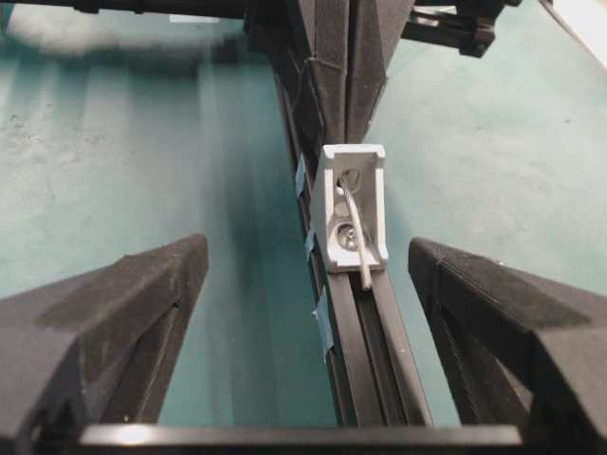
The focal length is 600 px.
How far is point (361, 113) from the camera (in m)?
0.184
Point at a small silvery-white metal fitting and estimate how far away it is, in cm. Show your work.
Position in the image: (357, 163)
Opposite edges: (346, 144), (350, 270)
Span in pixels = sqrt((350 - 346)^2 + (270 - 144)^2) = 126 px
Actual span ≈ 3.8 cm
Depth = focal length * actual span / span in pixels = 600 * 3.8 / 126 = 18.1 cm
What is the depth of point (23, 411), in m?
0.087
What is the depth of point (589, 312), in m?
0.101
